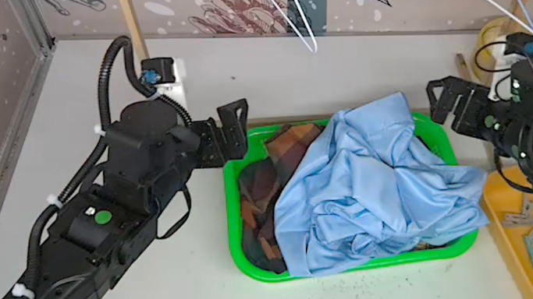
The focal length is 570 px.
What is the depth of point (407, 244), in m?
0.843
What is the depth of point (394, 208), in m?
0.807
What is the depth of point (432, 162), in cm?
92.2
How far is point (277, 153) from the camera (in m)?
0.873
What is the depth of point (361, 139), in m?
0.885
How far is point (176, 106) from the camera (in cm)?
64.4
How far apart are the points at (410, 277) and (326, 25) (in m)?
0.583
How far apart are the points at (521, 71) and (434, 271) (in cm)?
41.4
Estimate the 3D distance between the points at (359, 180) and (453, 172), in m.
0.182
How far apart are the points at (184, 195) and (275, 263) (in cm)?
20.1
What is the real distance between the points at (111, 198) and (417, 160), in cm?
52.5
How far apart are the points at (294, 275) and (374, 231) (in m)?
0.127
